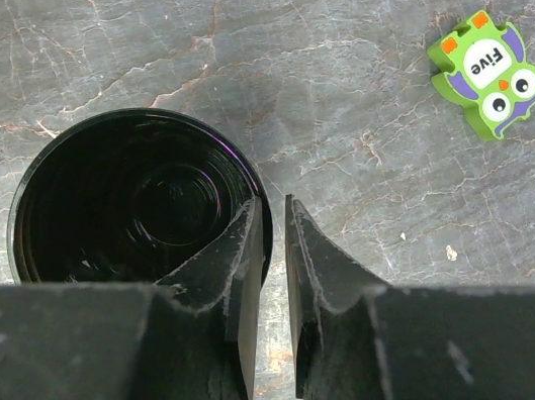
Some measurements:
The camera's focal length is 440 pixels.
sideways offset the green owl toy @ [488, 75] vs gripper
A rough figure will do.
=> 13 centimetres to the right
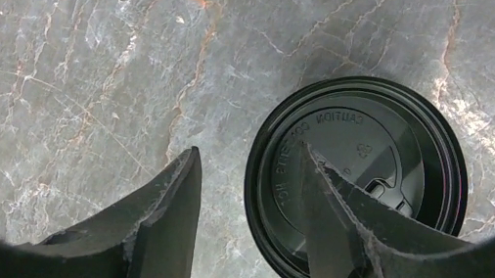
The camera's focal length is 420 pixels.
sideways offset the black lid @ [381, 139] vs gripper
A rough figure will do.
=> 6 centimetres to the right
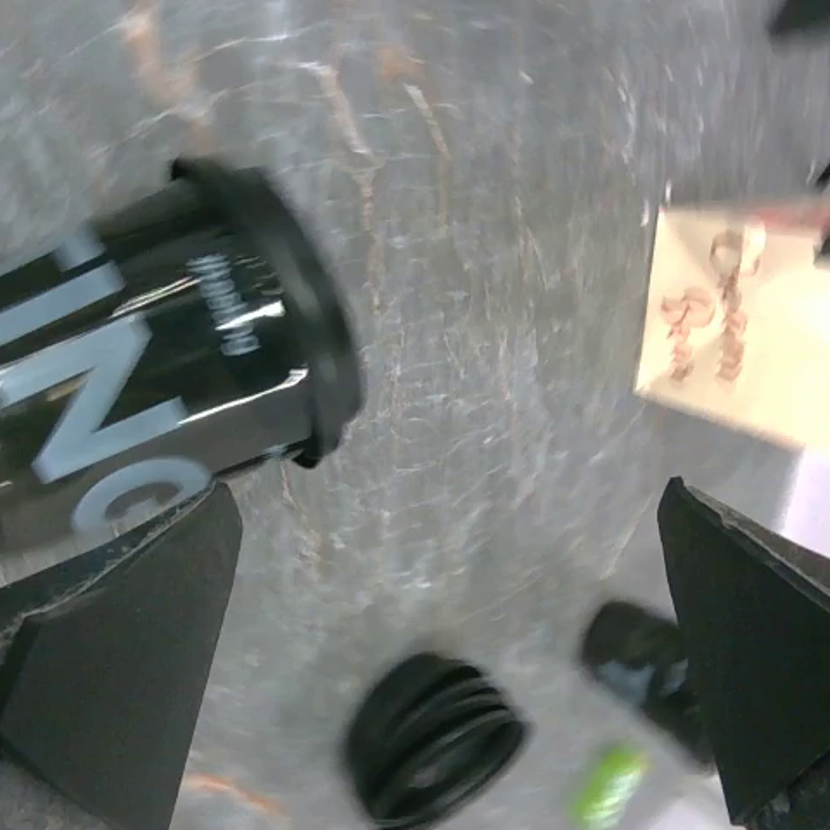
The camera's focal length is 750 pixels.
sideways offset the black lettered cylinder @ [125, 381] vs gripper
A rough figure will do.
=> 7 centimetres to the left
